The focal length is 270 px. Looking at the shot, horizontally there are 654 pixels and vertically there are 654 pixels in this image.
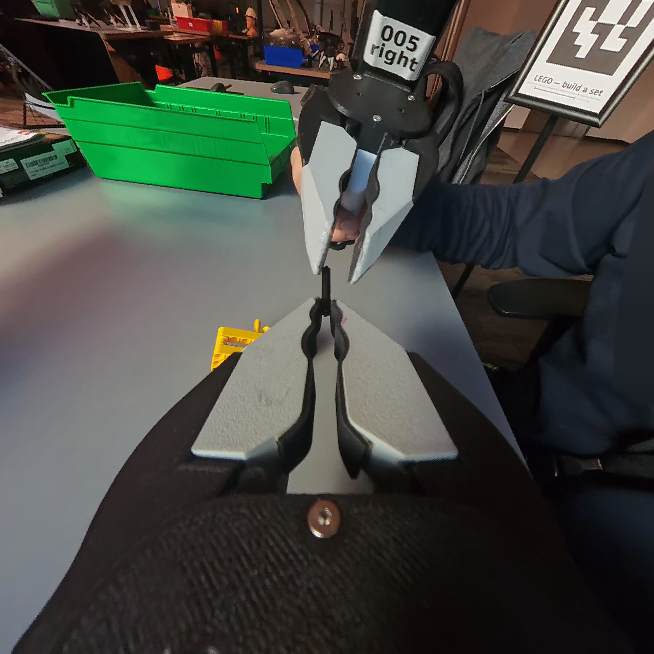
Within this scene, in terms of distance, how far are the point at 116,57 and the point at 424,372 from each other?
3.671m

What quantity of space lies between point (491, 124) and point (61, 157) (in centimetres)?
108.5

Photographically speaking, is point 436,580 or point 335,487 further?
point 335,487

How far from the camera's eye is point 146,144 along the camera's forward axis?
386 millimetres

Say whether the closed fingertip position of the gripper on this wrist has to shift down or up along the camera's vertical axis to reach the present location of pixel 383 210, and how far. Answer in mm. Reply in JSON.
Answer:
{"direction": "up", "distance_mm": 50}

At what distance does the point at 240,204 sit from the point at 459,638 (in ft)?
1.528

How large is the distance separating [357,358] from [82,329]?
258 mm

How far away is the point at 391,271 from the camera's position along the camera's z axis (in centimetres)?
33.2

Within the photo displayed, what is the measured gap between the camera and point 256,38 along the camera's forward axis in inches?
184.56

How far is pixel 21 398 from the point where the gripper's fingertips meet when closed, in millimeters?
220

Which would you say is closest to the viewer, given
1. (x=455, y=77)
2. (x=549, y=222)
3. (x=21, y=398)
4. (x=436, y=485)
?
(x=436, y=485)

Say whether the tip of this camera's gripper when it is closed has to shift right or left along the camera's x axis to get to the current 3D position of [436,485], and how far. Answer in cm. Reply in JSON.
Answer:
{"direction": "right", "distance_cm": 2.3}

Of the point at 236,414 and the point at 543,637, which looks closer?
the point at 543,637

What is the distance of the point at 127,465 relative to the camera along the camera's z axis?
62mm

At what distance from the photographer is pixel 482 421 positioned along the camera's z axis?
72 millimetres

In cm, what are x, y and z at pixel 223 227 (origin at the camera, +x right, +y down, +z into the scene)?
(-13.9, -13.4, 36.7)

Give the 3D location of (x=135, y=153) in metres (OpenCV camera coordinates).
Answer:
(-0.277, -0.251, 0.396)

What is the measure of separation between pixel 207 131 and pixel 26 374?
0.343 metres

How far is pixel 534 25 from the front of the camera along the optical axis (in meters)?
3.678

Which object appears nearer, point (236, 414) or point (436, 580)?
point (436, 580)

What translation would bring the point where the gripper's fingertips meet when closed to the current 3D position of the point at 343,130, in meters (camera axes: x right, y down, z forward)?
(0.011, -0.107, 0.019)

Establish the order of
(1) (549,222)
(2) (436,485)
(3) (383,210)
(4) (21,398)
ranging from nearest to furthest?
(2) (436,485)
(3) (383,210)
(4) (21,398)
(1) (549,222)

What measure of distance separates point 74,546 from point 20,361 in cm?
14.9

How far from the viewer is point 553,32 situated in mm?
655

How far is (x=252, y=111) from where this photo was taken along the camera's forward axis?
0.508 meters

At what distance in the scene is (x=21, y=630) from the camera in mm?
119

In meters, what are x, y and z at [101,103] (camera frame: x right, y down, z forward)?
(-0.290, -0.288, 0.353)
